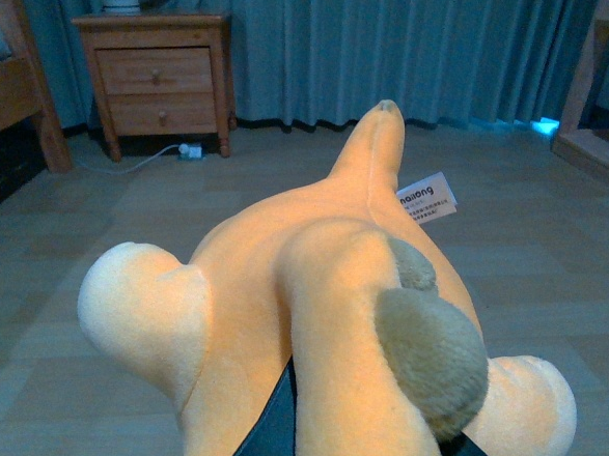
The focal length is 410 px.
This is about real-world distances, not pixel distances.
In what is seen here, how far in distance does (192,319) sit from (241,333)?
1.9 cm

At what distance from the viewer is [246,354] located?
0.392 ft

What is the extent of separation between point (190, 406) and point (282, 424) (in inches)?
3.12

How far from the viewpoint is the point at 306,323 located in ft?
0.246

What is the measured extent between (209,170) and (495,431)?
56.59 inches

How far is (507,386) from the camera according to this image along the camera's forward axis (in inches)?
5.50

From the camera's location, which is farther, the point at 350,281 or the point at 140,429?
the point at 140,429

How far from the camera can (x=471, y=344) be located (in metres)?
0.062

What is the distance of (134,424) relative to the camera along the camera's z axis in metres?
0.658

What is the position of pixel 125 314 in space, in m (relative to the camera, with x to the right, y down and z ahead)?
(-0.061, 0.030, 0.139)

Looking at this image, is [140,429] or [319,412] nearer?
[319,412]

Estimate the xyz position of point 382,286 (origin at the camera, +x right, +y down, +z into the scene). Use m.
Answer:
(0.013, 0.010, 0.072)

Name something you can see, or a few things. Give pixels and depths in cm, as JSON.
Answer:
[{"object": "toy", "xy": [310, 284], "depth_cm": 8.0}]

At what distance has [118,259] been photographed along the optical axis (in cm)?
15.4

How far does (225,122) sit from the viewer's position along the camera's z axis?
156.3 centimetres

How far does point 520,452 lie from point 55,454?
0.725 meters

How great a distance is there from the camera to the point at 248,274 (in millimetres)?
127

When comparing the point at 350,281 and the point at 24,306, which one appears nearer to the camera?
the point at 350,281
